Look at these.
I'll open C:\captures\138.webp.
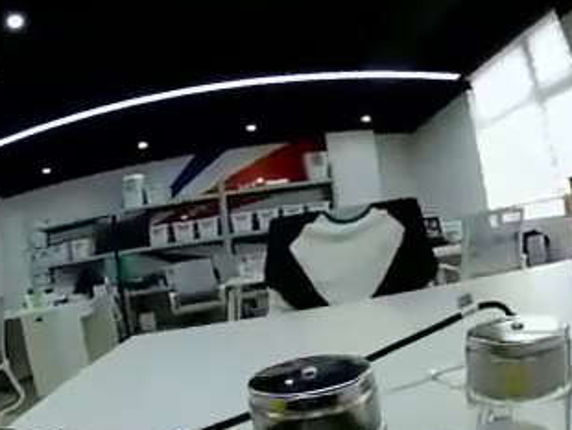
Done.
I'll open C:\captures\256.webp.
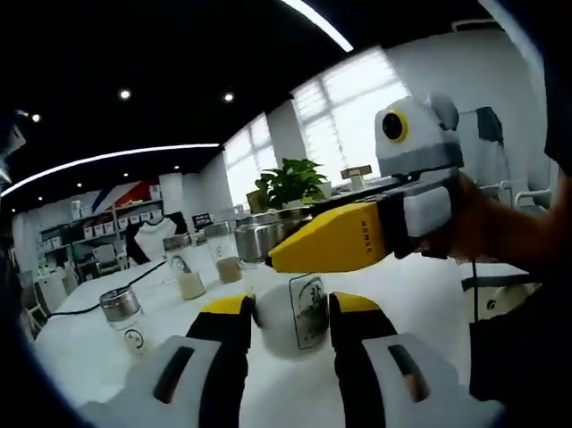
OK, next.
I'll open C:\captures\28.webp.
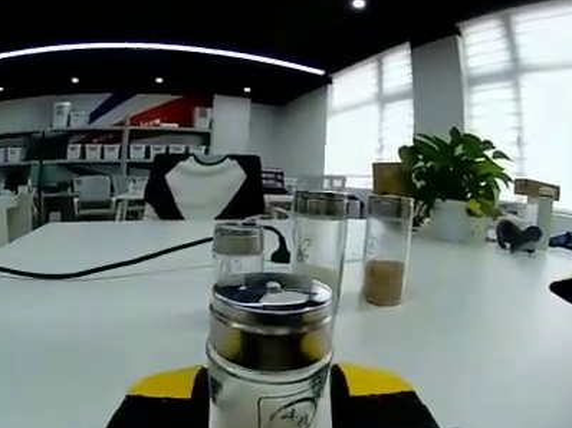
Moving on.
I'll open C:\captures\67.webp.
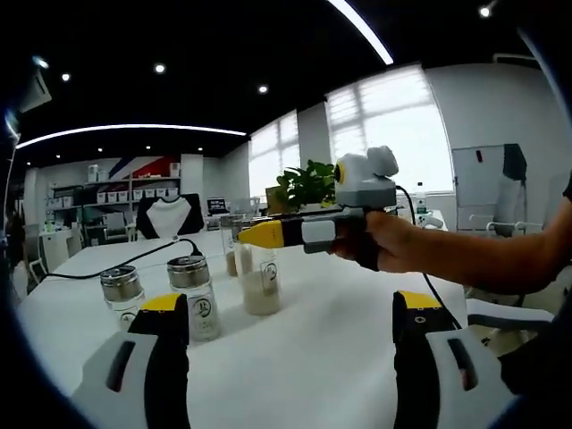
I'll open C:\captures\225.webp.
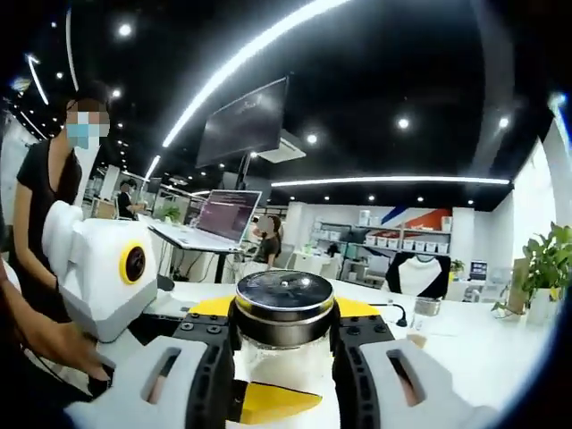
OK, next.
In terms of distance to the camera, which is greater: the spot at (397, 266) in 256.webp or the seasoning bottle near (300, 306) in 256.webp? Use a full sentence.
Out of the spot at (397, 266) in 256.webp and the seasoning bottle near (300, 306) in 256.webp, the one further from the camera is the spot at (397, 266) in 256.webp.
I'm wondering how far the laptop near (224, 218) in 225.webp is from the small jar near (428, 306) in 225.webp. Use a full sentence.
The distance from the small jar near (428, 306) in 225.webp to the laptop near (224, 218) in 225.webp is 2.6 feet.
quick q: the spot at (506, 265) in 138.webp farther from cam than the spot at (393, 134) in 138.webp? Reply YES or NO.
NO
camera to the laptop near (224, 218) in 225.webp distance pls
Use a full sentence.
The camera sees the laptop near (224, 218) in 225.webp at a depth of 2.6 feet.
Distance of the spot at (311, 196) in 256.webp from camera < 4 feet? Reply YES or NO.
YES
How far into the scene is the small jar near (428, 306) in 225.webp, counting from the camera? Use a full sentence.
The small jar near (428, 306) in 225.webp is at a depth of 0.8 feet.
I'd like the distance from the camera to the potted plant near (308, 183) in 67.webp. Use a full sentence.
The camera sees the potted plant near (308, 183) in 67.webp at a depth of 3.2 feet.
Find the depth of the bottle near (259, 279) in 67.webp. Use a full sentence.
The camera is separated from the bottle near (259, 279) in 67.webp by 0.7 feet.
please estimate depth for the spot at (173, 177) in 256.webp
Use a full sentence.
In camera coordinates, the spot at (173, 177) in 256.webp has a depth of 15.0 feet.
